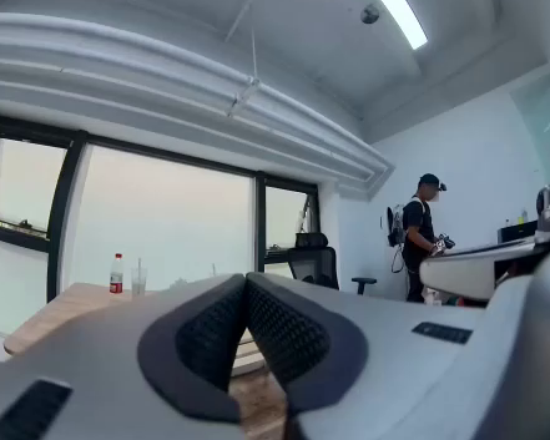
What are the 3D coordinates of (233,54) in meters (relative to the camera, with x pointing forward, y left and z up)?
(1.365, 0.355, 1.624)

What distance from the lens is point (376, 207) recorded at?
111.32 inches

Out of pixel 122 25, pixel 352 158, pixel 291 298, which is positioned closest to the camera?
pixel 291 298

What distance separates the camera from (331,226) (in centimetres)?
229.1

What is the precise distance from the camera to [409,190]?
7.965ft

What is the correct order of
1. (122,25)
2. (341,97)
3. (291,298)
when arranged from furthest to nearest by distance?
(341,97), (122,25), (291,298)

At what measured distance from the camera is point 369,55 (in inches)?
69.42

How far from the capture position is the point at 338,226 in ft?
7.360

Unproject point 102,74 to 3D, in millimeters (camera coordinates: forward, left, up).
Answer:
(581, 974, 797)

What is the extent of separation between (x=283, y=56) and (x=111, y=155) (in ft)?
7.217

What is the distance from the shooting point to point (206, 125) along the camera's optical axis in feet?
4.107

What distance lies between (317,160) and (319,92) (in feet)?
3.575

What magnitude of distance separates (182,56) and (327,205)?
213.9 cm

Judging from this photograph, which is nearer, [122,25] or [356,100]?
[122,25]

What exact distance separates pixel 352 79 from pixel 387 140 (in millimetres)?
1113

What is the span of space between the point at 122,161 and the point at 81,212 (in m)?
0.504

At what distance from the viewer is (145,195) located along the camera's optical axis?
1237mm

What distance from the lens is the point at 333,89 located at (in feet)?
7.885

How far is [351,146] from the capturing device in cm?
190.2

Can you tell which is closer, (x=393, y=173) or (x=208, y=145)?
(x=208, y=145)

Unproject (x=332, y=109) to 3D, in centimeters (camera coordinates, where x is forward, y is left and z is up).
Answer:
(239.6, -88.5, 155.3)

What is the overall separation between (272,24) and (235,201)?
1.932m

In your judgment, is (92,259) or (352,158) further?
(352,158)
